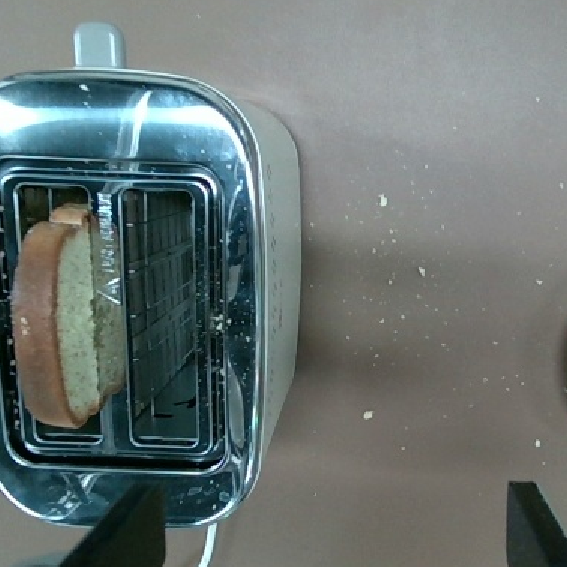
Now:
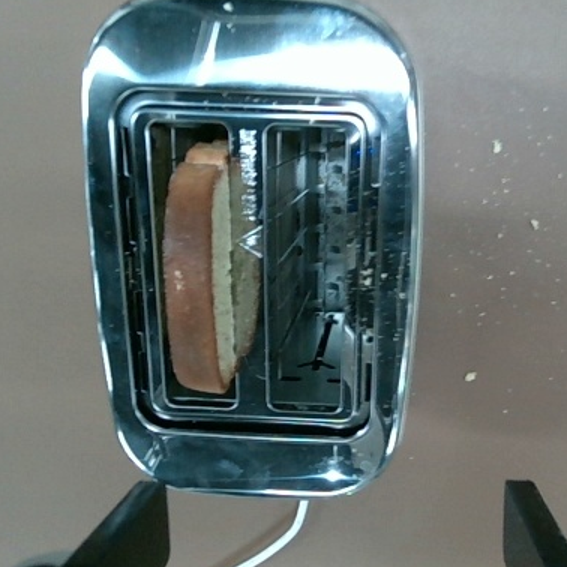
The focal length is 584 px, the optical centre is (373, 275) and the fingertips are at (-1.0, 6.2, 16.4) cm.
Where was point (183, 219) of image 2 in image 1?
[30, 272]
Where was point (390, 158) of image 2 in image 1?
[230, 217]
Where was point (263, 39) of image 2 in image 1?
[115, 115]
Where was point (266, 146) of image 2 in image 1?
[124, 206]
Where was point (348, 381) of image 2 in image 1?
[204, 417]
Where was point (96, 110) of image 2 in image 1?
out of view
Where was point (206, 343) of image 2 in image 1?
[52, 382]
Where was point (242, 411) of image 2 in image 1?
[108, 446]
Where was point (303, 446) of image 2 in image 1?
[165, 478]
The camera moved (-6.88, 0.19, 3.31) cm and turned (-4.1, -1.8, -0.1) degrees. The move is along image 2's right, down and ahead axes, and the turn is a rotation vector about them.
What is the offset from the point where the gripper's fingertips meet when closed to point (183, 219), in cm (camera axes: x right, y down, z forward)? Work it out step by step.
In image 1: (30, 272)
Lens distortion: small
Without the rotation = (30, 272) rotated by (4.1, 1.8, 0.1) degrees = (53, 230)
Parallax in x = 53 - 183 = -130 px
Pixels from centre = 53 - 373 = -320 px
Depth = (focal length × move right - pixels from centre × move ahead) / parallax = (584 × (-6.88) - (-320) × 3.31) / (-130) = (-4017.92 - (-1059.2)) / (-130) = -2958.72 / (-130) = 22.8 cm
Right of the camera = (x - centre x) × depth / focal length = (183 - 373) × 22.8 / 584 = -7.4 cm
Down from the camera = (y - centre y) × depth / focal length = (219 - 275) × 22.8 / 584 = -2.2 cm
From the fingertips = (right, down, depth) - fingertips = (-7.4, -2.2, 22.8) - (-1.0, 6.2, 16.4) = (-6.4, -8.4, 6.4) cm
Would the fingertips close on that exact spot? no
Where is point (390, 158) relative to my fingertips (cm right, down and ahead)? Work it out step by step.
In image 1: (230, 217)
Lens distortion: small
Without the rotation = (230, 217) rotated by (4.1, 1.8, 0.1) degrees = (248, 175)
Parallax in x = 248 - 390 = -142 px
Pixels from centre = 248 - 373 = -125 px
Depth = (focal length × move right - pixels from centre × move ahead) / parallax = (584 × (-6.88) - (-125) × 3.31) / (-142) = (-4017.92 - (-413.75)) / (-142) = -3604.17 / (-142) = 25.4 cm
Right of the camera = (x - centre x) × depth / focal length = (390 - 373) × 25.4 / 584 = 0.7 cm
Down from the camera = (y - centre y) × depth / focal length = (158 - 275) × 25.4 / 584 = -5.1 cm
From the fingertips = (right, down, depth) - fingertips = (0.7, -5.1, 25.4) - (-1.0, 6.2, 16.4) = (1.7, -11.3, 9.0) cm
Would the fingertips close on that exact spot? no
